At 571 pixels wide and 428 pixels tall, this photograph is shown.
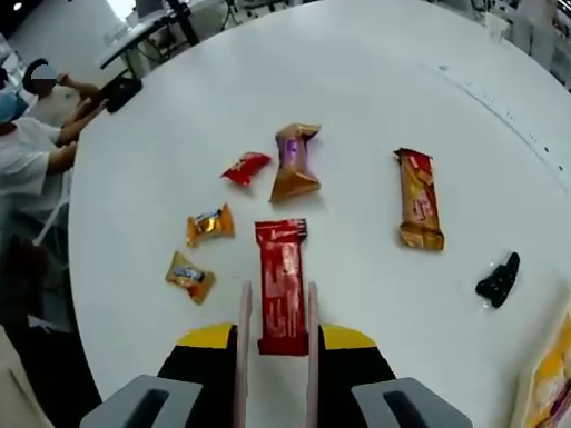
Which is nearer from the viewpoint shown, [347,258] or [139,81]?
[347,258]

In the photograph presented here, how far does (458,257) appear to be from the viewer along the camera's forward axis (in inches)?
5.56

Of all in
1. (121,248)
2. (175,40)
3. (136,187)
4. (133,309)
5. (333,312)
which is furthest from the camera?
(175,40)

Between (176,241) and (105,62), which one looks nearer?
(176,241)

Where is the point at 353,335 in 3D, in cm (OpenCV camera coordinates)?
(3.0, 5.3, 9.0)

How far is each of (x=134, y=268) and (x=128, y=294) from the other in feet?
0.09

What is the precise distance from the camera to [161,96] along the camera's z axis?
0.34 meters

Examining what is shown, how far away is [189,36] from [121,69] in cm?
333.9

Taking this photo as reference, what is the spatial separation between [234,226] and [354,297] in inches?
4.23

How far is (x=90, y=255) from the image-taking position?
0.21m

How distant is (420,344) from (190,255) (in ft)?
0.62

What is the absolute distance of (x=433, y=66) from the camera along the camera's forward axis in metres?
0.25

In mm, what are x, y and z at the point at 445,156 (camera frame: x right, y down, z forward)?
(152, -55, 181)

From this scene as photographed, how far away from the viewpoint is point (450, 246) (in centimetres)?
14.7

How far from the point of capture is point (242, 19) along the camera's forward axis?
8.038 feet

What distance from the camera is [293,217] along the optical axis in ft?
0.59

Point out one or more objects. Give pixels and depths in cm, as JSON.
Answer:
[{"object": "red snack bar", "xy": [282, 299], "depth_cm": 14.2}, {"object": "desk", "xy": [384, 86], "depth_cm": 23.8}]

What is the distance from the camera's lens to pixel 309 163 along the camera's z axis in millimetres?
202
